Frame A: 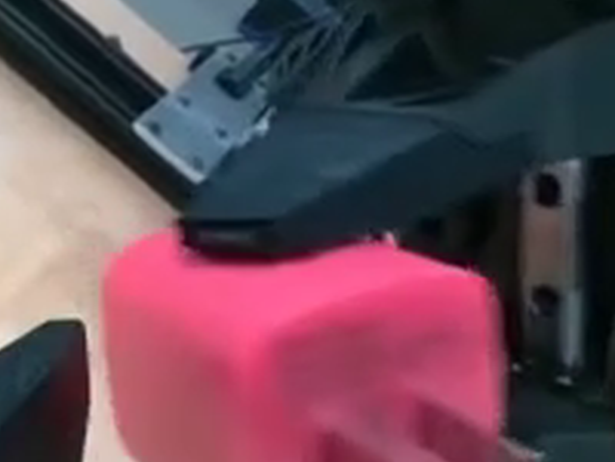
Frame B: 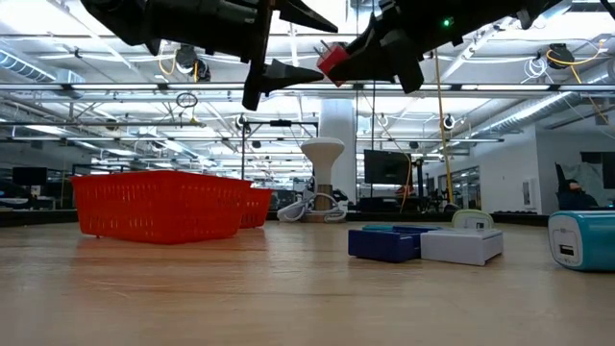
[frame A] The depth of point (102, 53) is 589 millimetres.
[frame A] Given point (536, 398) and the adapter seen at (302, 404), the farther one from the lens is point (536, 398).
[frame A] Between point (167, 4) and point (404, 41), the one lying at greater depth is point (167, 4).
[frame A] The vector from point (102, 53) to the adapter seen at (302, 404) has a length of 514 millimetres.
